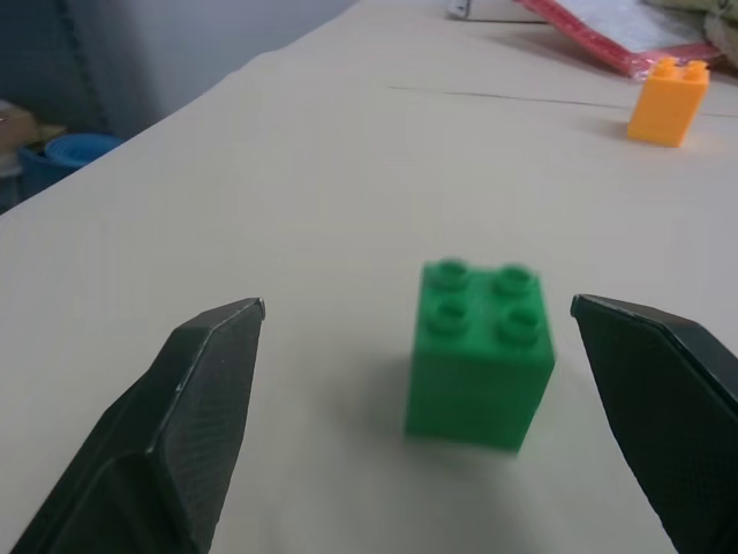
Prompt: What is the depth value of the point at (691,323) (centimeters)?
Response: 7.3

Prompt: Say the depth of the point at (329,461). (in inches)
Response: 4.2

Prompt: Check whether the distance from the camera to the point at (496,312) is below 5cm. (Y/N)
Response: N

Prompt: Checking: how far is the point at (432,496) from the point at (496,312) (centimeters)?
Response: 4.4

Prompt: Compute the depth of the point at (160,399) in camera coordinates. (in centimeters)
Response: 6.0

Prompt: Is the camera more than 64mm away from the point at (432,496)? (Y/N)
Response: Y

